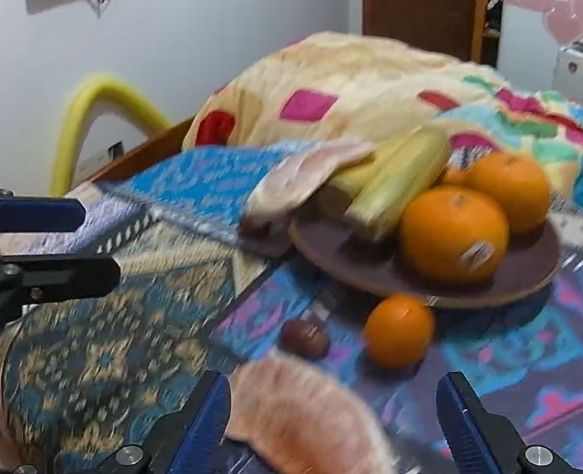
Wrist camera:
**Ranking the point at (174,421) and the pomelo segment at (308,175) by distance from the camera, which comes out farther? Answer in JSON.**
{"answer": "pomelo segment at (308,175)"}

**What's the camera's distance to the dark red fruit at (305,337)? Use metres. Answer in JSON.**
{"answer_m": 0.181}

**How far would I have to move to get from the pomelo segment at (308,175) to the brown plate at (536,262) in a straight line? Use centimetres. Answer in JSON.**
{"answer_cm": 16.0}

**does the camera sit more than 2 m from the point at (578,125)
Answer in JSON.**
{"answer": false}

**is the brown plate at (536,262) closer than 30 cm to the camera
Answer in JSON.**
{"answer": true}

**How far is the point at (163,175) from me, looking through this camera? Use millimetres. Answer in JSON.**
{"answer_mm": 394}

